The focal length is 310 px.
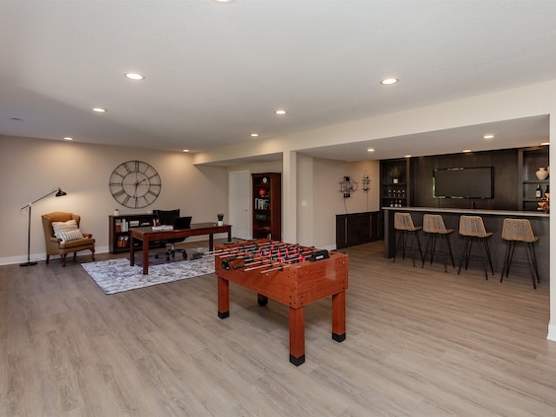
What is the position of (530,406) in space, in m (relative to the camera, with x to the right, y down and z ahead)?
(1.62, 1.27, 1.95)

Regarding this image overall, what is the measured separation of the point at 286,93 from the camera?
334 centimetres

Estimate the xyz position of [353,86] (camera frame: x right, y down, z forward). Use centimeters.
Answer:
(76, -122, 310)

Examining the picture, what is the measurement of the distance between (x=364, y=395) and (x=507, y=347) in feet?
5.06

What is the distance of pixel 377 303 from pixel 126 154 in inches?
251

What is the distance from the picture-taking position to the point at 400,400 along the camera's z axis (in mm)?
2049

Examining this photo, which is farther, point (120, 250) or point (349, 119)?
point (120, 250)

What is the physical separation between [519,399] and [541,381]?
369 millimetres

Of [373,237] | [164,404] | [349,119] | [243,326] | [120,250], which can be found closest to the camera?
[164,404]

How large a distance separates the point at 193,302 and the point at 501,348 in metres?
3.26

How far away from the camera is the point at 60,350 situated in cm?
278

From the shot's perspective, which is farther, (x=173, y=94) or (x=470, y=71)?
(x=173, y=94)

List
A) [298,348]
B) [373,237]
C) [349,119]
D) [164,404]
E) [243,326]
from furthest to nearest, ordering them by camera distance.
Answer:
[373,237], [349,119], [243,326], [298,348], [164,404]

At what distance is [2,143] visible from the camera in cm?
595

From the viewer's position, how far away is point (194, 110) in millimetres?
4072

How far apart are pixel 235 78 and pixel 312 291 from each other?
2055mm

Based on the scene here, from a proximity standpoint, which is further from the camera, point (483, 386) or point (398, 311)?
point (398, 311)

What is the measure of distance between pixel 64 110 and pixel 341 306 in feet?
13.6

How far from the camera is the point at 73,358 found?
8.67ft

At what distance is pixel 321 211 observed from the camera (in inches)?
275

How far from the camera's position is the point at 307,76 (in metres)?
2.86

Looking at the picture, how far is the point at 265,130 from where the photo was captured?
5285 mm

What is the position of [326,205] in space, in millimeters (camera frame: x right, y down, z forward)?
(1123, -69, 7099)
